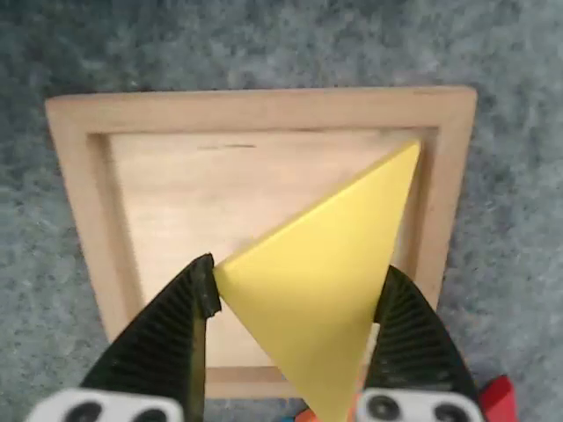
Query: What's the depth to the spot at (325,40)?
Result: 11.9 centimeters
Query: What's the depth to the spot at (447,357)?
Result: 8.8 centimeters
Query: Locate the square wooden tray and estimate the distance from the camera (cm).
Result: (264,105), 11.7 centimeters
